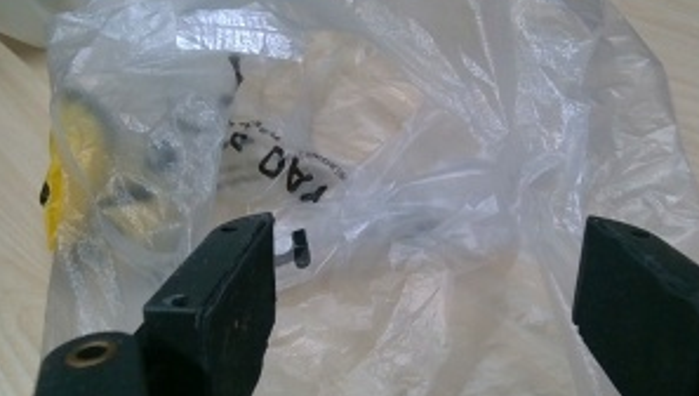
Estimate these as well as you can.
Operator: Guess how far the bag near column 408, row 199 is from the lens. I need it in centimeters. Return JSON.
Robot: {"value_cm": 20.9}
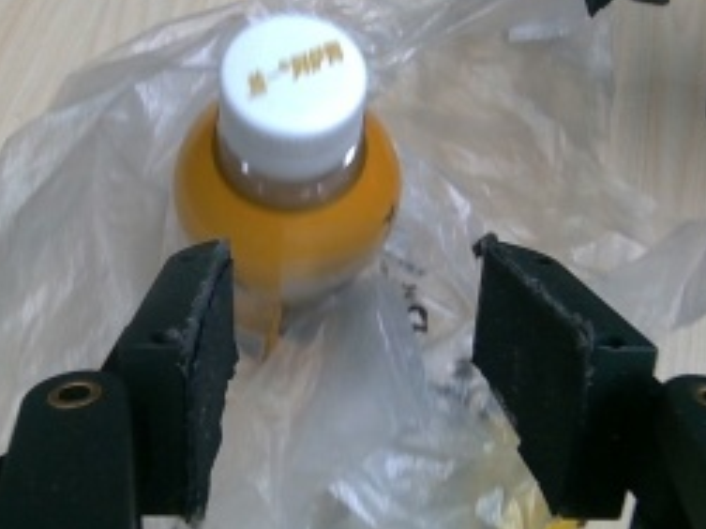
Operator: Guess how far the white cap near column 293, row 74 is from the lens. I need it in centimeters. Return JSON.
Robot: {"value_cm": 11.7}
